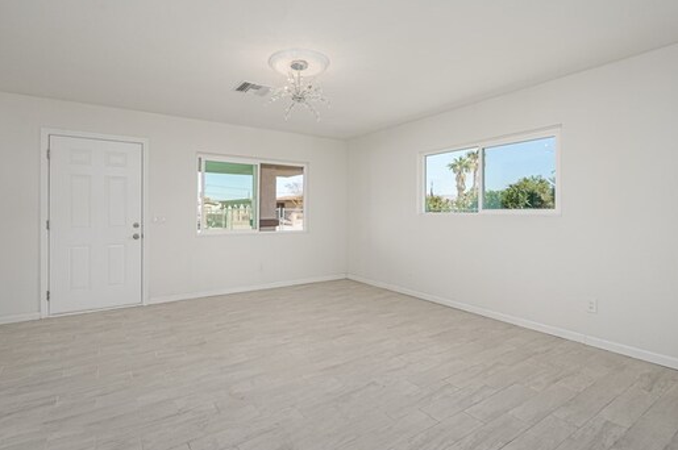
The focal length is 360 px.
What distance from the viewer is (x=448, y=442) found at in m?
1.94

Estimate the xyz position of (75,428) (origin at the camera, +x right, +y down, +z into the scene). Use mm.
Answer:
(-1503, 1160, 2032)

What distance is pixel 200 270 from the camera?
5173 mm

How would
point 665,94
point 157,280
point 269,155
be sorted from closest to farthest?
point 665,94, point 157,280, point 269,155

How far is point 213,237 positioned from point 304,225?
1580mm

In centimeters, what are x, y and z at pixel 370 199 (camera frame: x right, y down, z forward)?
(54, -44, 611)

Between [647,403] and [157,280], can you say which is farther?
[157,280]

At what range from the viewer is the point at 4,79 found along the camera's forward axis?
355 cm

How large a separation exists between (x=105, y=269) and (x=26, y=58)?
8.07 ft

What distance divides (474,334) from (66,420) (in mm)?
3351

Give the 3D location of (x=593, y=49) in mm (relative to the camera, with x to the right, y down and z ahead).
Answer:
(2071, -1434, 2941)

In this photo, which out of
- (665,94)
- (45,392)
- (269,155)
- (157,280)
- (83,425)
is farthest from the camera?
(269,155)

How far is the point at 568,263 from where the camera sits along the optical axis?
11.6ft

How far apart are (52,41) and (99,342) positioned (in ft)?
8.60

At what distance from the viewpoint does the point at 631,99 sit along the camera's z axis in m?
3.09

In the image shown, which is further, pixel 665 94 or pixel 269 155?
pixel 269 155

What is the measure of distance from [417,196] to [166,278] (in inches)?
146

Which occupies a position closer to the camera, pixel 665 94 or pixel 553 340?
pixel 665 94

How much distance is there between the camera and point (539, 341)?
3458 millimetres

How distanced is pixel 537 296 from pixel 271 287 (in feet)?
12.3

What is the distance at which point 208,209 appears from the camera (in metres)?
5.32

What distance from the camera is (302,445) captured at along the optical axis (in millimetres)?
1911

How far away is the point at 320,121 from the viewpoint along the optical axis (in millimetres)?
5261
